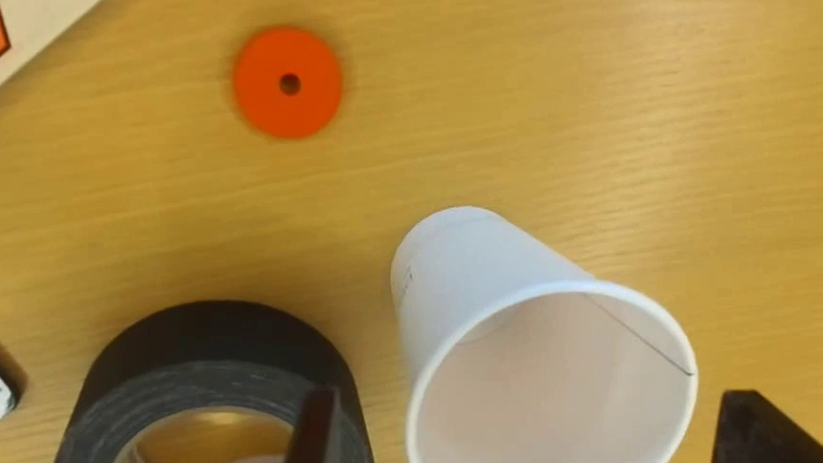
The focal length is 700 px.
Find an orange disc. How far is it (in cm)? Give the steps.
Location: (285, 74)
Edges: (287, 27), (287, 138)
Apparent span = 138 - 27 = 111 px
True span ≈ 3.6 cm
Distance = focal length * true span / apparent span = 700 * 3.6 / 111 = 22.7 cm
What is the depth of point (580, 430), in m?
0.241
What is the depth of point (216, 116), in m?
0.252
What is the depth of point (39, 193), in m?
0.253
